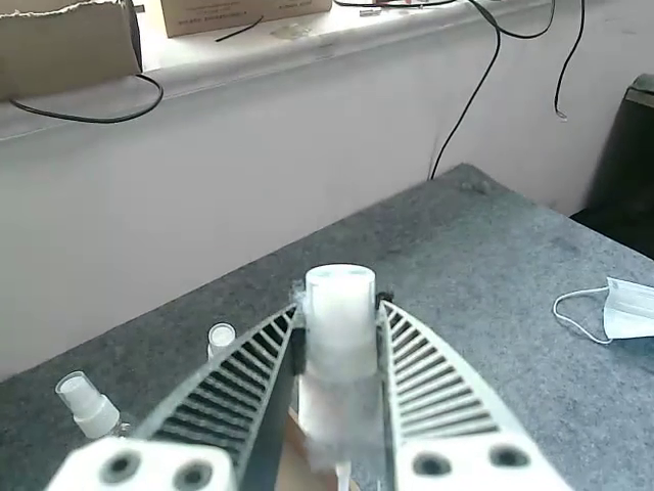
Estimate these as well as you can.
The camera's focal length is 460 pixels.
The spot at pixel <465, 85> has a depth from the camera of 26 inches.
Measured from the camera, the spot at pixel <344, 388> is 5 inches away.
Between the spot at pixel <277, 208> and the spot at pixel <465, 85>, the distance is 13 inches.
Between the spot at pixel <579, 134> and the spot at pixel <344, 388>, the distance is 40 inches.
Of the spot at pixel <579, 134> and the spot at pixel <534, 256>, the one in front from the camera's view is the spot at pixel <534, 256>.
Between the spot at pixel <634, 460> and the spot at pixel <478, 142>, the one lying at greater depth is the spot at pixel <478, 142>.
